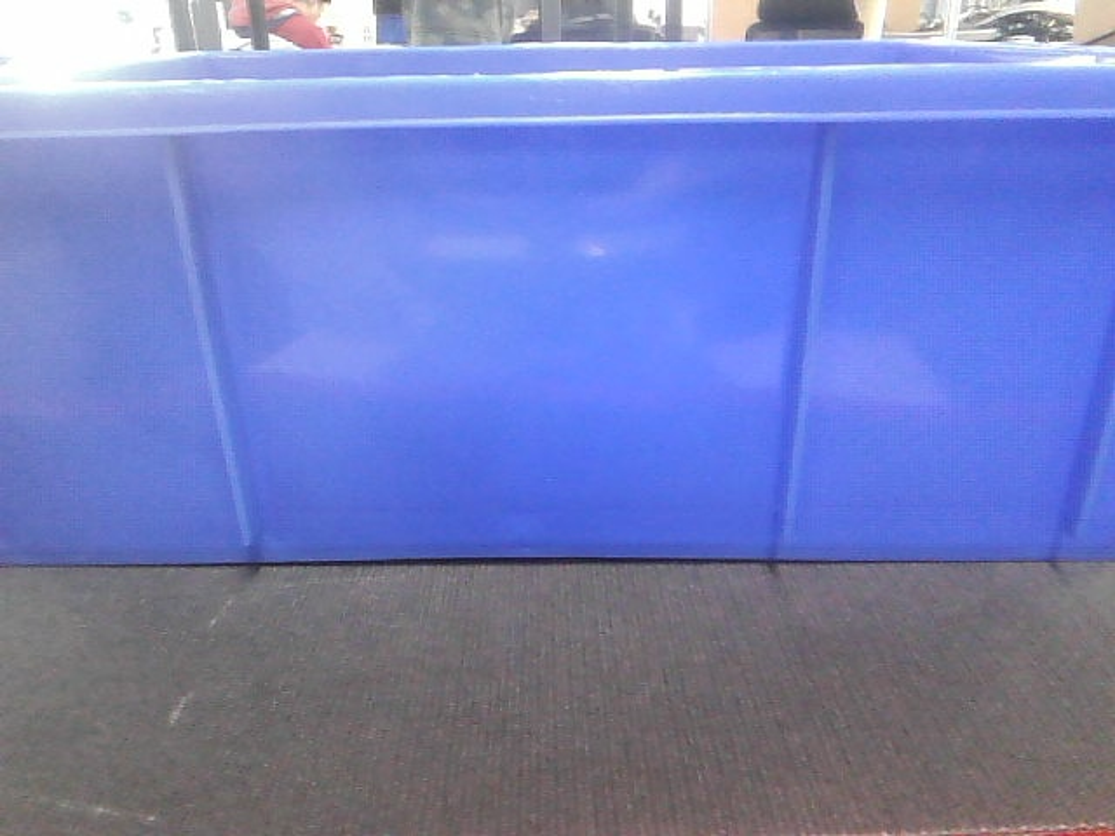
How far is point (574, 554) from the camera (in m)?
0.321
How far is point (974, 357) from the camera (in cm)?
28.4
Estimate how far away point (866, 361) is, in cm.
28.5
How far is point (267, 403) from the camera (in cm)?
29.5
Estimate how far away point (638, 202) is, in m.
0.262
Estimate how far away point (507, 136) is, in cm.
25.6
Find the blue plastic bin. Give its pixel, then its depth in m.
(690, 300), 0.274 m
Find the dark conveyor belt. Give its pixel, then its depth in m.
(418, 694), 0.262 m
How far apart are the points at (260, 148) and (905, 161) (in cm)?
19.5
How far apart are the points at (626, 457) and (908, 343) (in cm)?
10.1
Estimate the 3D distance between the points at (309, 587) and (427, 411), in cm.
8.2
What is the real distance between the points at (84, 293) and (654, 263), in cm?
18.7
